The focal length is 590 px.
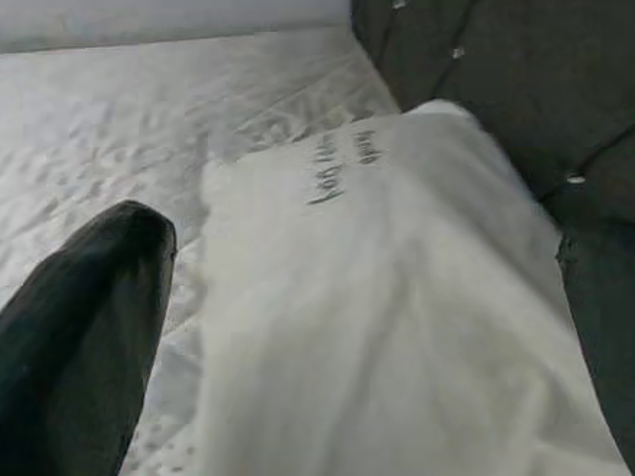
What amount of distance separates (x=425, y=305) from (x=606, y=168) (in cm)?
17.5

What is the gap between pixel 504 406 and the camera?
32.0cm

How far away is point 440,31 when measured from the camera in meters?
0.732

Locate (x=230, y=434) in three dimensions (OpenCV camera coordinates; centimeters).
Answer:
(-5.7, 12.9, 39.3)

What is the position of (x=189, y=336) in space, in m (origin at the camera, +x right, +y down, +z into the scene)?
(-0.131, 0.101, 0.611)

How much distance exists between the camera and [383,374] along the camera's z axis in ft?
1.170

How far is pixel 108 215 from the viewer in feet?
0.296

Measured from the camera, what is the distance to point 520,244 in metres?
0.423

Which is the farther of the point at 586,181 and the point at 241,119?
the point at 241,119

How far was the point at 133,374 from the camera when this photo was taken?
84 mm

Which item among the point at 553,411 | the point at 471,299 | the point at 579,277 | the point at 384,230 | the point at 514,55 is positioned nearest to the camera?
the point at 579,277

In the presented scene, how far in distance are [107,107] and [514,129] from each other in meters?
0.771

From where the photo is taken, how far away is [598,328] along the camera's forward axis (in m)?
0.092

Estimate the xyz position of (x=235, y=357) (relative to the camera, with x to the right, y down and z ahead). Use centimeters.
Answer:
(-5.9, 8.6, 43.0)

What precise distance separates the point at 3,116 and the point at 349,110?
2.048 feet

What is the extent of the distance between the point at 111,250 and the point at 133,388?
20 millimetres

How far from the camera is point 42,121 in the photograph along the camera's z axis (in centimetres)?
102.5

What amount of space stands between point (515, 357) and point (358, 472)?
110 millimetres

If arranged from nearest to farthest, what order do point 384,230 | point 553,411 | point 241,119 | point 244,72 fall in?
point 553,411
point 384,230
point 241,119
point 244,72

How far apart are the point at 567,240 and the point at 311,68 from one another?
1.103 metres

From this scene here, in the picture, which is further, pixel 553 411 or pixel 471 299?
pixel 471 299

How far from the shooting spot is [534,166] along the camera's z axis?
0.533 m

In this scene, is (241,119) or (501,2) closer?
(501,2)
